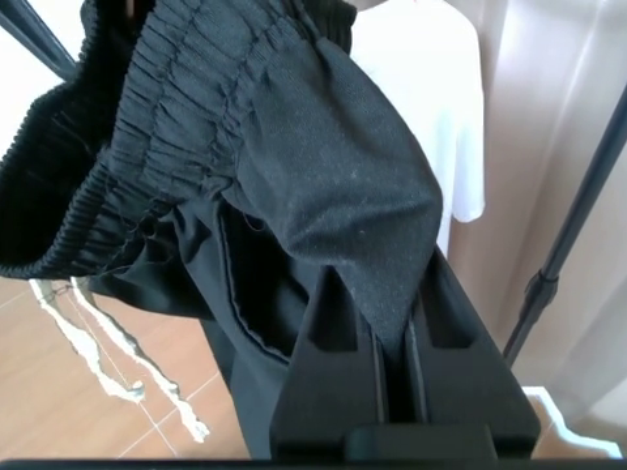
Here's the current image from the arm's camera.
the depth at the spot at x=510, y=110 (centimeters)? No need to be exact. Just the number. 74
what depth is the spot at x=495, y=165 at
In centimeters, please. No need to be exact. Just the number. 85
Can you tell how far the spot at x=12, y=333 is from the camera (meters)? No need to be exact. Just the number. 1.44
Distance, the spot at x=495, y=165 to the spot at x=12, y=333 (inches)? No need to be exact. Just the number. 62
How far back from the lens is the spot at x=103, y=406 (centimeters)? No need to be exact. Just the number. 125
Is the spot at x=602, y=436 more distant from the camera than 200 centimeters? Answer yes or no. No
